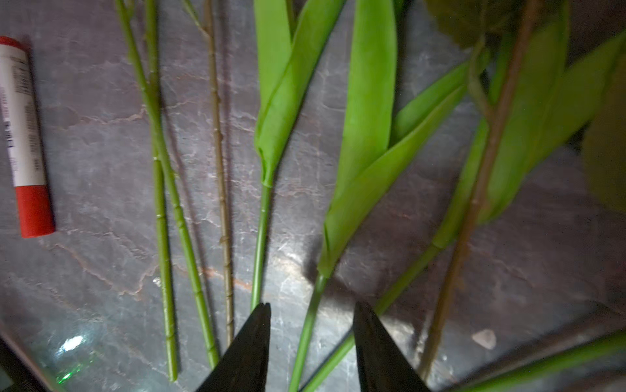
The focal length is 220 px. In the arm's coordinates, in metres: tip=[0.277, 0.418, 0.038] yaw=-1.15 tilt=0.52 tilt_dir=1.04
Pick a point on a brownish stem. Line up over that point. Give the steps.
Brownish stem: at (225, 215)
Spot straight below the gripper: (321, 295)
Error right in the picture ≈ -0.058 m
Error up in the picture ≈ 0.036 m
Picture right, in the arm's axes = (cos(yaw), sin(yaw)) = (cos(-1.15), sin(-1.15)) = (0.408, -0.913)
Picture up, in the arm's axes = (-sin(yaw), cos(yaw)) = (0.913, 0.408)
Move = error right × picture right + error up × picture up = -0.058 × (0.408, -0.913) + 0.036 × (0.913, 0.408) = (0.009, 0.068) m
Goal = tip + move = (0.277, 0.418) + (0.009, 0.068) = (0.286, 0.486) m
Length of the move = √(0.009² + 0.068²) = 0.069 m
Lined up already (within 0.02 m)? 0.069 ≥ 0.02, so no
